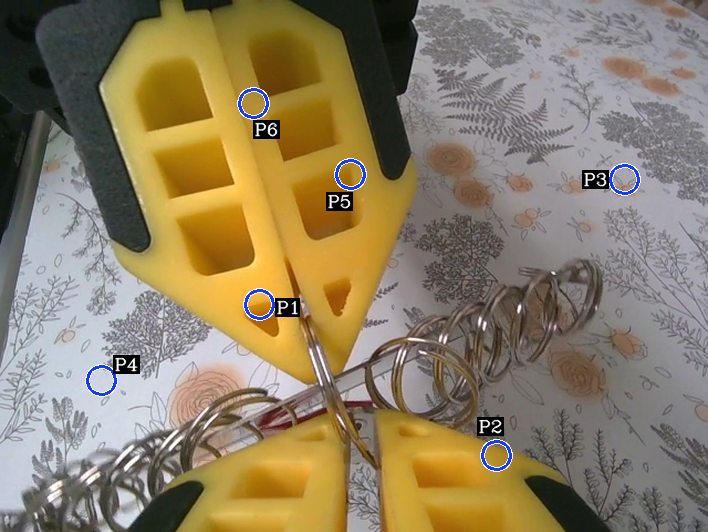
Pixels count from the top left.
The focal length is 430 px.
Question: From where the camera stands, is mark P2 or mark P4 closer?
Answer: Mark P2

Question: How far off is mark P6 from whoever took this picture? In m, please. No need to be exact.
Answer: ~0.07 m

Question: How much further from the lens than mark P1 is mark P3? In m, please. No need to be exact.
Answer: ~0.26 m

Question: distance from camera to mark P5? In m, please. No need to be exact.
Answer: ~0.07 m

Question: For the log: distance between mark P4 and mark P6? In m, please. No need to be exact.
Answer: ~0.23 m

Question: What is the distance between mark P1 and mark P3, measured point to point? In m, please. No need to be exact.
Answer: ~0.35 m

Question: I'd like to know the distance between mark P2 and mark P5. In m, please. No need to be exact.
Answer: ~0.05 m

